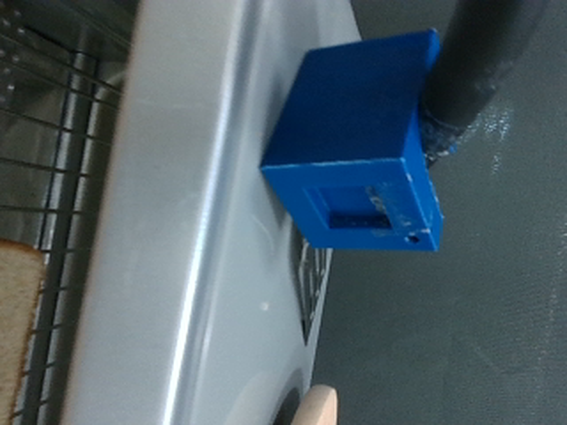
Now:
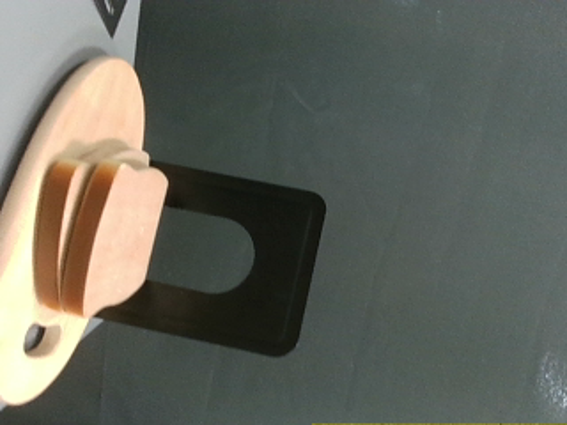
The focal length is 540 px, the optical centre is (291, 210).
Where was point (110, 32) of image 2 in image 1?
[305, 340]
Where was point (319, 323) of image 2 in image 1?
out of view
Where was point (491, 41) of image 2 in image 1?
out of view
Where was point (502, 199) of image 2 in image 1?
out of view
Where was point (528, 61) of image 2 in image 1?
out of view
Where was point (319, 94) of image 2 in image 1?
[511, 353]
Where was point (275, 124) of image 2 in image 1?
[452, 388]
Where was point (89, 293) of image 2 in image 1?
out of view
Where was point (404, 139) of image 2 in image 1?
out of view
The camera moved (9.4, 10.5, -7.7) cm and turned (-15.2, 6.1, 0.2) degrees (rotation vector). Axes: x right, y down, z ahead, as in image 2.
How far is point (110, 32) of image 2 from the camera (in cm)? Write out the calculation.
Match in image 1: (305, 340)
Lens distortion: small
With the camera's turn undone = (305, 340) rotated by (15.2, -6.1, -0.2) degrees = (248, 194)
Disparity in y = 194 - 32 = 162 px
Pixels from centre = 194 - 210 = -16 px
Depth = (focal length * move down - pixels from centre * move ahead) / disparity = (540 * 10.5 - (-16) * (-7.7)) / 162 = (5670 - 123.2) / 162 = 5546.8 / 162 = 34.2 cm
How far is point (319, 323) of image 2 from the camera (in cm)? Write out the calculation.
Match in image 1: out of view, so can't triangulate
Depth ~ 55.4 cm
